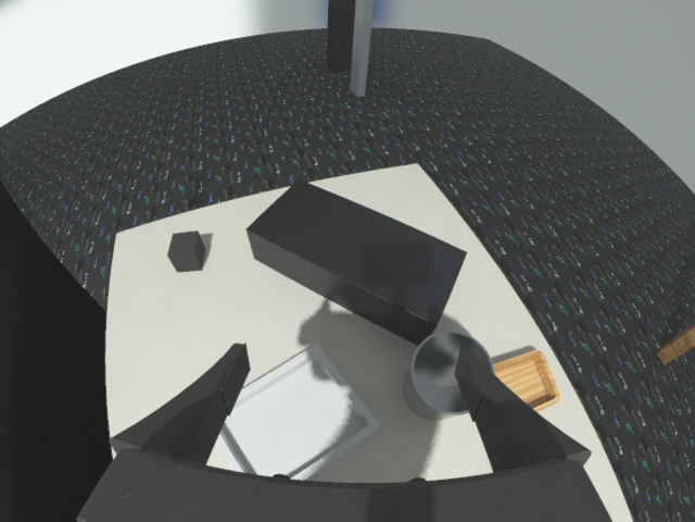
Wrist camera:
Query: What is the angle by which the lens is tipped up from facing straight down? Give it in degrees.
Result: About 37°.
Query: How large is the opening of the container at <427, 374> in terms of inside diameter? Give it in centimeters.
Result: About 8.0 cm.
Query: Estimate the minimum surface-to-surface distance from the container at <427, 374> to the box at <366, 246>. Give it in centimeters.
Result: About 0.9 cm.
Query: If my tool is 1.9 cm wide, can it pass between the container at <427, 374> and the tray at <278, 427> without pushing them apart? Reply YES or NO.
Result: YES.
